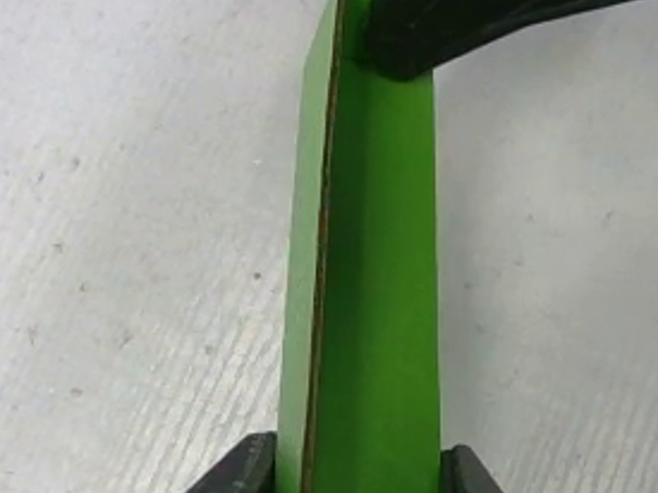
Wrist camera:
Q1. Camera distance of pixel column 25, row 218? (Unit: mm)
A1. 264 mm

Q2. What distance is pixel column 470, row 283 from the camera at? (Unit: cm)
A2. 25.2 cm

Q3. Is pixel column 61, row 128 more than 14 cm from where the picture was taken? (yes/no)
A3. yes

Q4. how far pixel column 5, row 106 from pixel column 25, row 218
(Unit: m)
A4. 0.032 m

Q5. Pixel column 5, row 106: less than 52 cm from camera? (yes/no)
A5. yes

